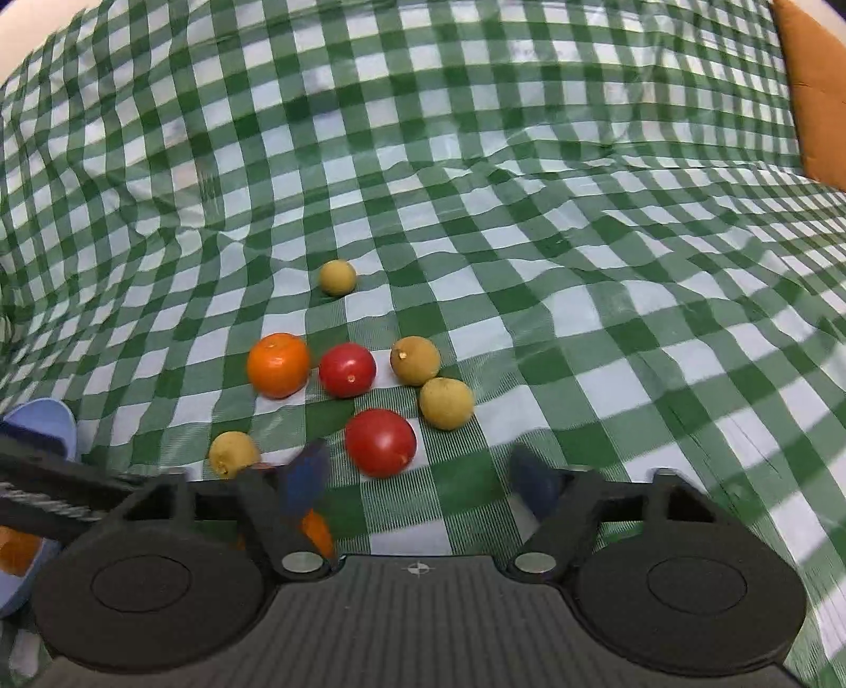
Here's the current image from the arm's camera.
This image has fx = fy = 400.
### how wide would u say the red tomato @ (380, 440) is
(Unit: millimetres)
30mm

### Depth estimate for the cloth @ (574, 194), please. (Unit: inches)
13in

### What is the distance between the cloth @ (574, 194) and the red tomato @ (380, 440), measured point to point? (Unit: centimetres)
31cm

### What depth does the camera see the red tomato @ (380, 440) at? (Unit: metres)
0.16m

